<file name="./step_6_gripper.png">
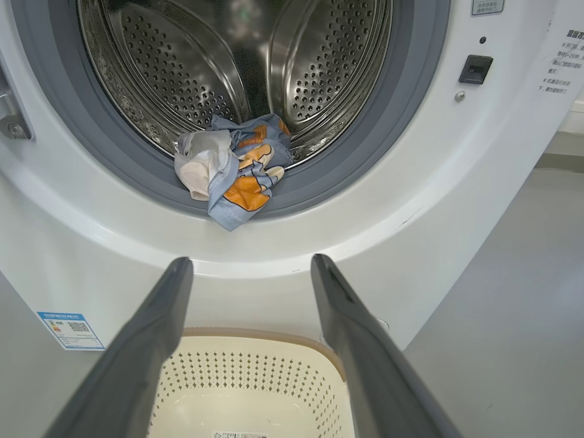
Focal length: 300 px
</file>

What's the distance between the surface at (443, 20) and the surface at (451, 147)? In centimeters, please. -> Approx. 11 cm.
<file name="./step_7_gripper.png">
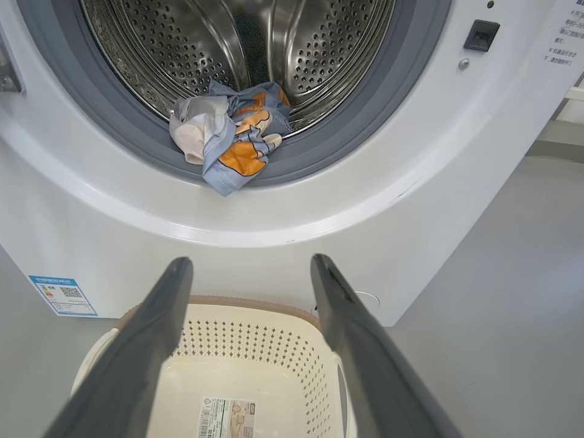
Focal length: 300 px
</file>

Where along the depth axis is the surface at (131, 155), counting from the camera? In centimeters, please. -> Approx. 29 cm.
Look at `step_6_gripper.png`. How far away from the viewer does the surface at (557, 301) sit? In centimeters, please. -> Approx. 67 cm.
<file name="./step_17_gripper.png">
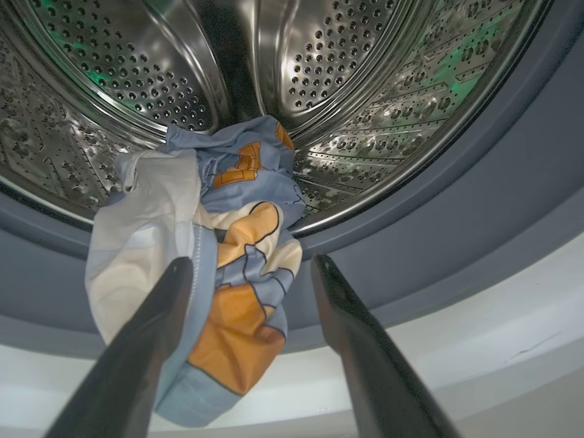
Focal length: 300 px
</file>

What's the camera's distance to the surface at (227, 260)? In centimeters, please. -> Approx. 16 cm.
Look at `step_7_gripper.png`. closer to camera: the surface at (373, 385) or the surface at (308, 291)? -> The surface at (373, 385).
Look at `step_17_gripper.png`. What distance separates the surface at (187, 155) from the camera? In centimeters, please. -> Approx. 23 cm.
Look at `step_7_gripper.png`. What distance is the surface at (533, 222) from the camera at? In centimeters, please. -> Approx. 84 cm.
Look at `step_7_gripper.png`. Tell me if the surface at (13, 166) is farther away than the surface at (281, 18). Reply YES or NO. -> NO.
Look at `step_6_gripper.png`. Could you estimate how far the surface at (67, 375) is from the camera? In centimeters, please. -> Approx. 45 cm.
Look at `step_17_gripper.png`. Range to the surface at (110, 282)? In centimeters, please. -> Approx. 14 cm.
